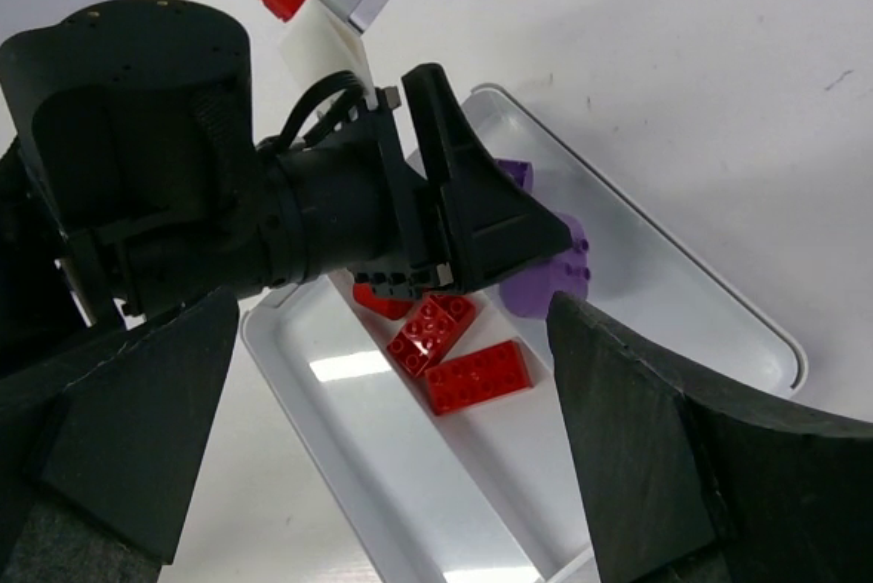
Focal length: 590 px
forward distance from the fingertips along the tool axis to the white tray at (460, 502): 1 inch
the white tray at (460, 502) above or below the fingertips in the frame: below
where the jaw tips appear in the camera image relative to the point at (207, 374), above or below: above
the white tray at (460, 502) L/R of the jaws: right
